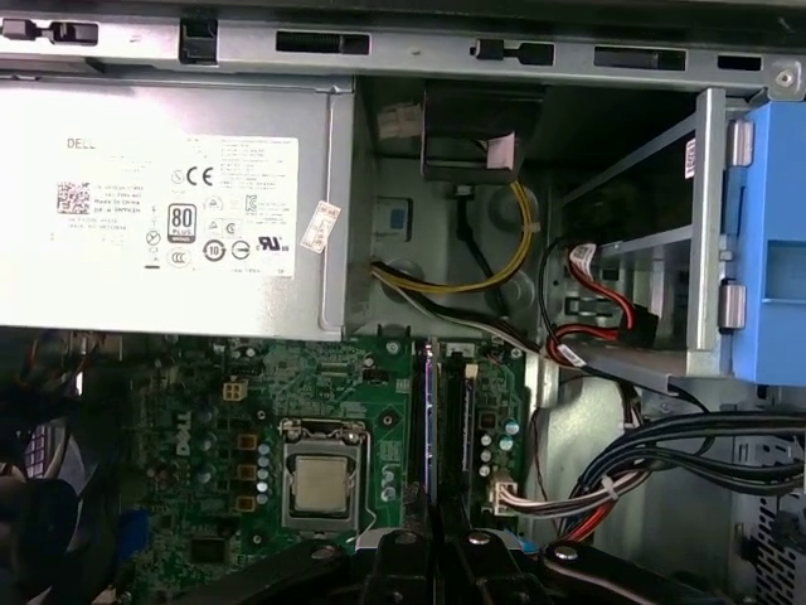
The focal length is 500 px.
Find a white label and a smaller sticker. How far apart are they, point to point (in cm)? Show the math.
White label: at (192, 204), depth ≈ 15.3 cm
Smaller sticker: at (323, 221), depth ≈ 15.3 cm
Difference across the image ≈ 4.1 cm
Depth difference = 15.3 − 15.3 = 0.0 cm
Distance = √(difference across the image² + depth difference²) = √(4.1² + 0.0²) = 4.1 cm
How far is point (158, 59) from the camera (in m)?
0.143
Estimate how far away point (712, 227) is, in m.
0.146
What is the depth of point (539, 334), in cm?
30.0
